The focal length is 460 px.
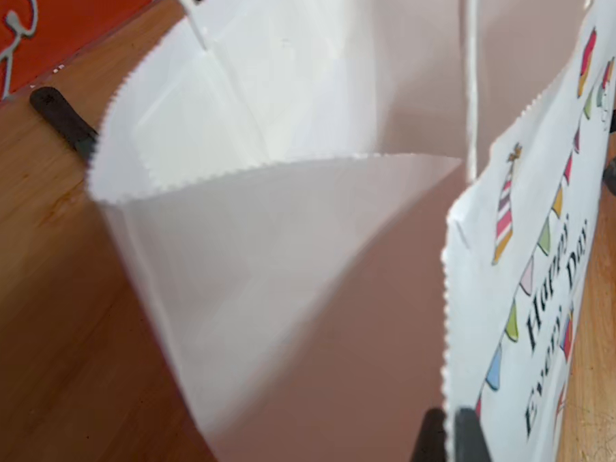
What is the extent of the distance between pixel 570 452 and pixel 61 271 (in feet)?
1.31

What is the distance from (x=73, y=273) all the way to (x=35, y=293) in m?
0.03

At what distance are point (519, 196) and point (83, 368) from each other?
0.36 metres

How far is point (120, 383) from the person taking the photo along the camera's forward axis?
14.64 inches

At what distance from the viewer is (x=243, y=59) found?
15.5 cm

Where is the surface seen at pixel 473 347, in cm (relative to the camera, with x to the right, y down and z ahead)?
(3.2, 2.2, 8.8)

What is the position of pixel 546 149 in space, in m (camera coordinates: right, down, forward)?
(0.058, -0.018, 0.101)

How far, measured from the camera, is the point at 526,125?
8.8 cm

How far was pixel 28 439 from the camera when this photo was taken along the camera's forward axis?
0.36m

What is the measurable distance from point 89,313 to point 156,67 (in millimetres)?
317

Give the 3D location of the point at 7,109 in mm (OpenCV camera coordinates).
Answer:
(-296, -124, 584)

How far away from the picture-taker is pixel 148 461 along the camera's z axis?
13.25 inches

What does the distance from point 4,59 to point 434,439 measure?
2.185ft

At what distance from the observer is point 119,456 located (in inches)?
13.49

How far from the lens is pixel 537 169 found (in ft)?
0.32

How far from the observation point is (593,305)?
33.7cm

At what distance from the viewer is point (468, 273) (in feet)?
0.27
